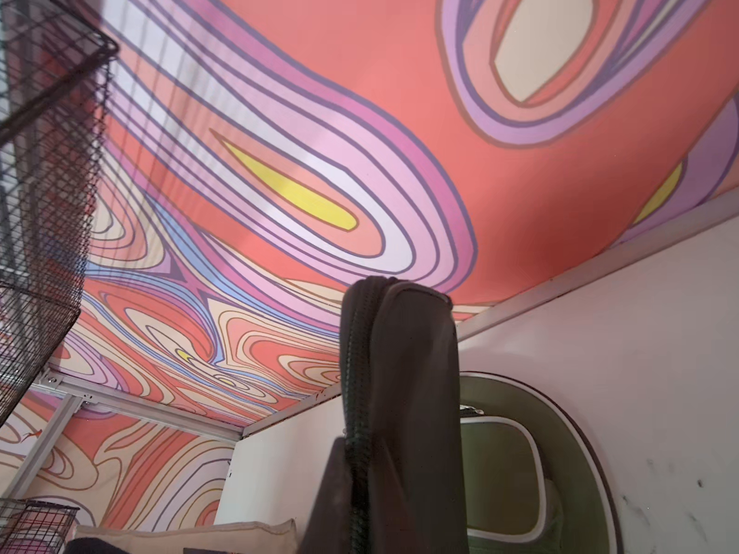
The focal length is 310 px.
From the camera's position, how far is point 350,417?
0.293ft

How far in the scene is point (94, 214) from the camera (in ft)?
1.103

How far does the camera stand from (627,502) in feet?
0.682

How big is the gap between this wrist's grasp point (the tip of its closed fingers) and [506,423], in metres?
0.202

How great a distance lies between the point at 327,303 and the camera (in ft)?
1.355

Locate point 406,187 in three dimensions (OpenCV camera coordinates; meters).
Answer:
(0.032, -0.075, 0.282)

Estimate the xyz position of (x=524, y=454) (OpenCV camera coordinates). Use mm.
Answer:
(116, 125, 239)

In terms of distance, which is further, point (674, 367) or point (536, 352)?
point (536, 352)

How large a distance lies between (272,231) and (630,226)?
0.341m

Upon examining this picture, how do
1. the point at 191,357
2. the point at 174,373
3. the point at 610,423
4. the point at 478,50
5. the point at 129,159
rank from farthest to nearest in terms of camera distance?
the point at 174,373
the point at 191,357
the point at 129,159
the point at 610,423
the point at 478,50

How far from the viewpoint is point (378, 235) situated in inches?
12.74

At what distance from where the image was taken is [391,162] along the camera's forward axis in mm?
267

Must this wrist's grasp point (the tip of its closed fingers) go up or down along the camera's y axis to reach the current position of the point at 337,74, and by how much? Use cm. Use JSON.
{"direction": "up", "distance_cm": 18.7}

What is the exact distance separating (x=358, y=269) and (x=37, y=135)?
30.0 cm

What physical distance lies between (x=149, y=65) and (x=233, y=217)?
0.442 ft

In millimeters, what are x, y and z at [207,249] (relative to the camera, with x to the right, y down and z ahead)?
(-195, -31, 362)

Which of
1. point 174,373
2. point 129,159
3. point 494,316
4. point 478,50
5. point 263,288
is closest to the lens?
point 478,50

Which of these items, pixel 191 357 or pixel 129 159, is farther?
pixel 191 357

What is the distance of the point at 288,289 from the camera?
1.314 feet

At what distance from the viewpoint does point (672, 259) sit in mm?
249

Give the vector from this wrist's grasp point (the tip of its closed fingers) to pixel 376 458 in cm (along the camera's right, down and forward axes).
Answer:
(0.5, -0.6, -1.3)

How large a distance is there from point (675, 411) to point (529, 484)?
103mm

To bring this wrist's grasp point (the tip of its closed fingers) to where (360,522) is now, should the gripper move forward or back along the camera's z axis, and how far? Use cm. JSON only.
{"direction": "back", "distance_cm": 2.4}

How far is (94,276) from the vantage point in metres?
0.417

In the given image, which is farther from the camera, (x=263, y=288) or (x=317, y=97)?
(x=263, y=288)

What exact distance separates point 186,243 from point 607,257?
0.443m

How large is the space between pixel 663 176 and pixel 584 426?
193 mm
